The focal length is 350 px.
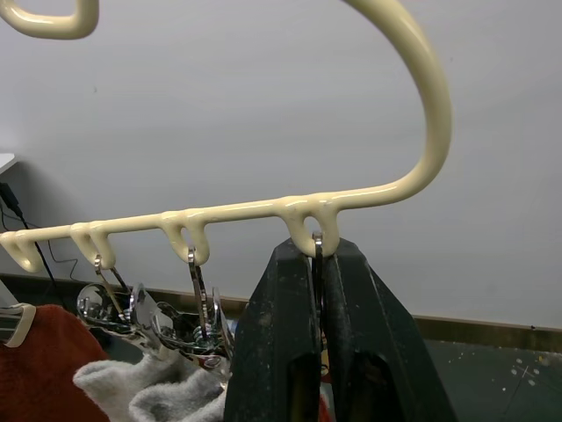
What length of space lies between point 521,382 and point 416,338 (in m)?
1.15

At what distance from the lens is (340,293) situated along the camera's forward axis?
71 millimetres

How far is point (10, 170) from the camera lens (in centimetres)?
97.6

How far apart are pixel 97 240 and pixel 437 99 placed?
10.1 centimetres

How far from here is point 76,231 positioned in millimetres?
107

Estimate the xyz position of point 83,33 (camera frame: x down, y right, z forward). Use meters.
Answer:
(-0.041, -0.047, 0.080)

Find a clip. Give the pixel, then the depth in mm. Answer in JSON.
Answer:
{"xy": [319, 245], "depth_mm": 85}

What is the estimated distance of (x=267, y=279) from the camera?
0.250 ft

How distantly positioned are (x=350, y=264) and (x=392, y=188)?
0.02 metres

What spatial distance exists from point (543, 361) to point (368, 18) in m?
1.24

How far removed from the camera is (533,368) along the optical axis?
3.104ft

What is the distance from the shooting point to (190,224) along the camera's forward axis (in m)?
0.10

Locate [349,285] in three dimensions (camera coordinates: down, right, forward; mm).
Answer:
(17, 14, 72)

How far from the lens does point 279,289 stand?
0.07 meters

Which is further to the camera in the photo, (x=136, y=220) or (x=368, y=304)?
(x=136, y=220)

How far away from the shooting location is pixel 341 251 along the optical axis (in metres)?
0.08
